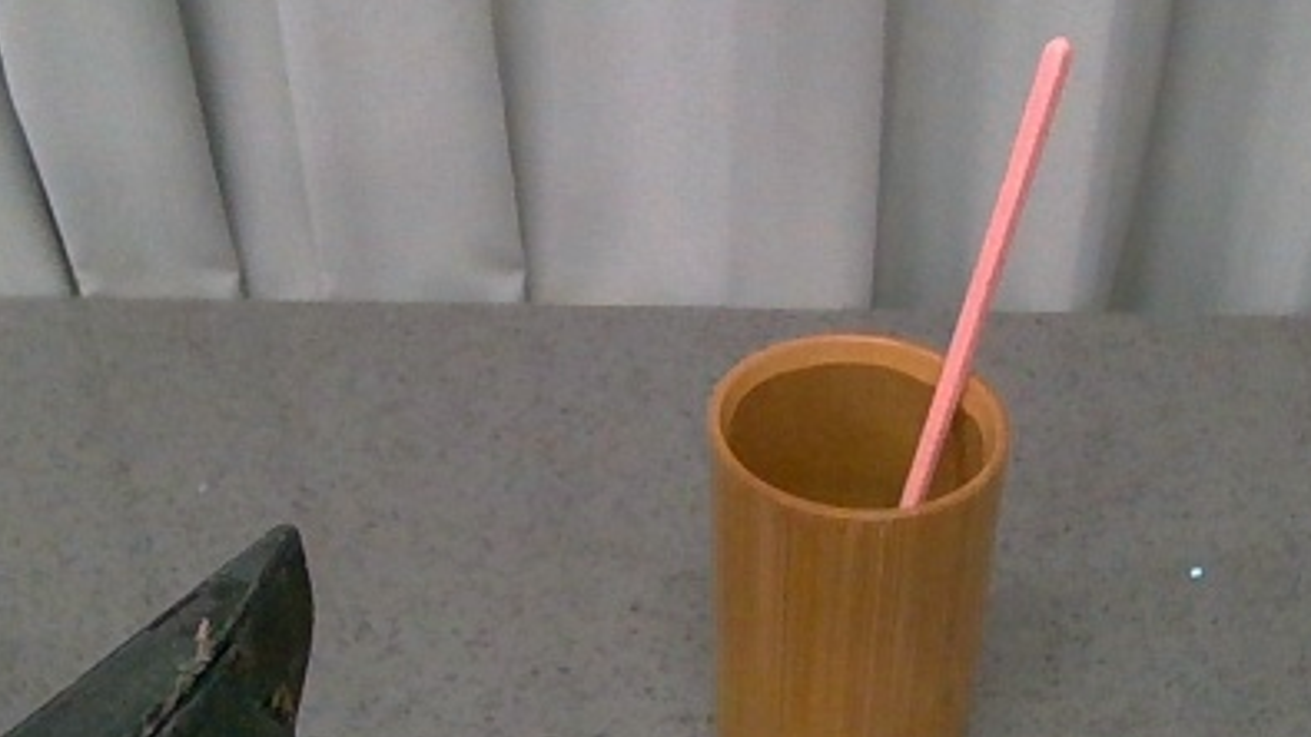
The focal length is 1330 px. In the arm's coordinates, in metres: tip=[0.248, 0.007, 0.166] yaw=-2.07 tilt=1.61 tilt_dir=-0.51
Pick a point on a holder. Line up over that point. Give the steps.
Holder: pixel (854, 585)
Spot straight below the gripper: below the image
Offset right in the image ~ 0.023 m
Offset up in the image ~ 0.188 m
Image right, in the arm's axes = (cos(yaw), sin(yaw)) = (cos(-2.07), sin(-2.07)) = (-0.479, -0.878)
Image up, in the arm's axes = (-sin(yaw), cos(yaw)) = (0.878, -0.479)
Move = offset right * image right + offset up * image up = 0.023 * (-0.479, -0.878) + 0.188 * (0.878, -0.479) = (0.154, -0.110) m
Target = tip + move = (0.248, 0.007) + (0.154, -0.110) = (0.402, -0.103) m
Length of the move = sqrt(0.154**2 + (-0.110)**2) = 0.189 m
Lined up already (within 0.02 m)? 0.189 >= 0.02, so no
